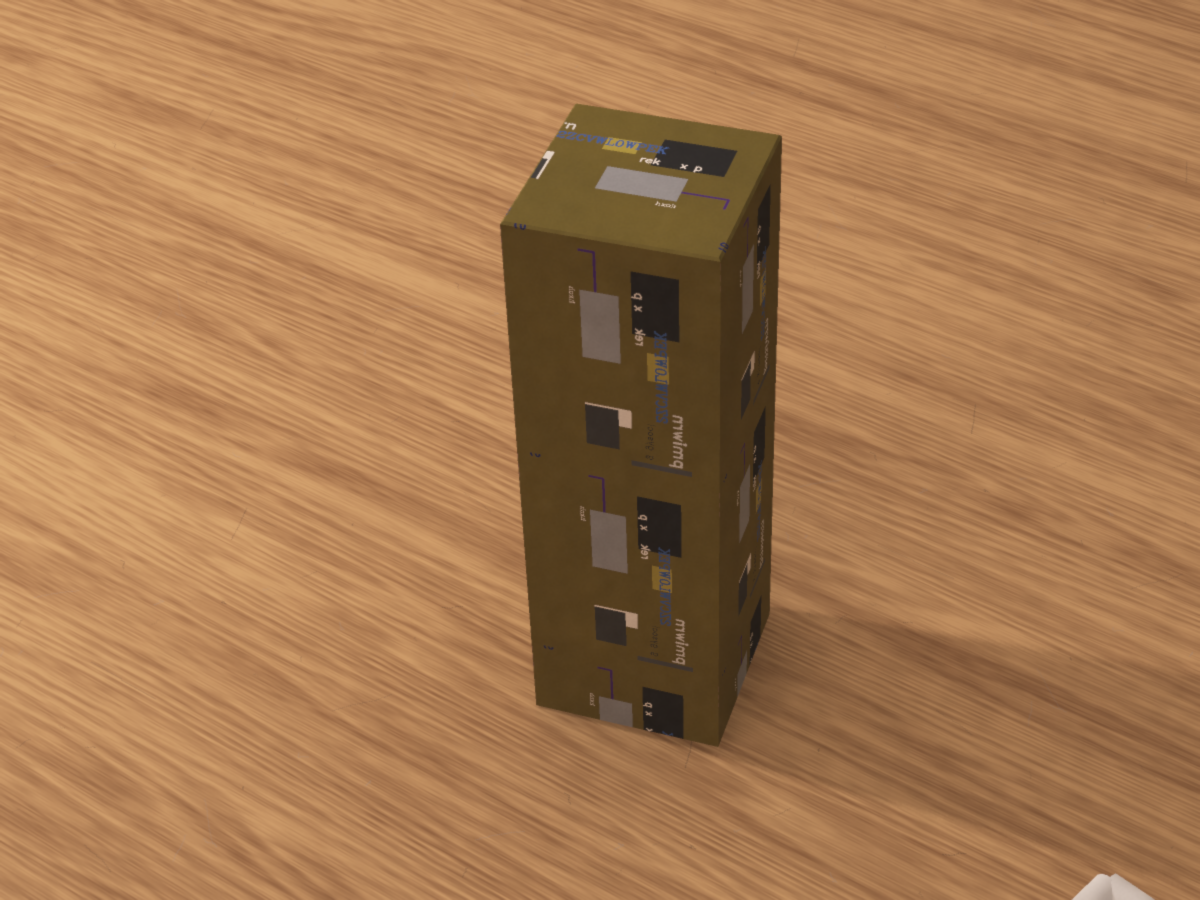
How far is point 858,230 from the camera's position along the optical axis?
0.99 metres

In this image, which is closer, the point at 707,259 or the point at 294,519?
the point at 707,259

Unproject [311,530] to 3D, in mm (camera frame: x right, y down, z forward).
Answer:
(-112, 31, 854)

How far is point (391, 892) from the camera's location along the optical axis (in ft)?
2.37

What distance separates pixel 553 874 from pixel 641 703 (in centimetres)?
7.0

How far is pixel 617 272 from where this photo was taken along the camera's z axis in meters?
0.64

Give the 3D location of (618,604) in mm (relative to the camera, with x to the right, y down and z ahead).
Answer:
(6, 51, 733)

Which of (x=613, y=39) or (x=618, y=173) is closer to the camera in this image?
(x=618, y=173)

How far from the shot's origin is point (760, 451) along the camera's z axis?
28.98 inches

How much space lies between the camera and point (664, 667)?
746 millimetres

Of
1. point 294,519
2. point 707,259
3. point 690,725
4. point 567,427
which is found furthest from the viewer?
point 294,519

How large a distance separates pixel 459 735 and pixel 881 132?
1.370 ft

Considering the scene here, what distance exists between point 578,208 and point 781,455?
0.26 metres

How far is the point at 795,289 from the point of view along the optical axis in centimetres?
96.0

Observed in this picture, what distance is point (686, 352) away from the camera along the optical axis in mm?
653

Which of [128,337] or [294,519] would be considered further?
[128,337]

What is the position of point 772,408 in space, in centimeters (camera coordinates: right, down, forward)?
(5.8, -1.4, 74.2)

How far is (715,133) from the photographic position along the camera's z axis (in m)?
0.68

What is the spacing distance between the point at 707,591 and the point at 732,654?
49 millimetres

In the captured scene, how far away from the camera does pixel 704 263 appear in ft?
2.06

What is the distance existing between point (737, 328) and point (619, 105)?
43.3 centimetres

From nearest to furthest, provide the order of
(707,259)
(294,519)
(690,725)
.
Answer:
(707,259)
(690,725)
(294,519)

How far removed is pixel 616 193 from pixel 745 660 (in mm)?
204
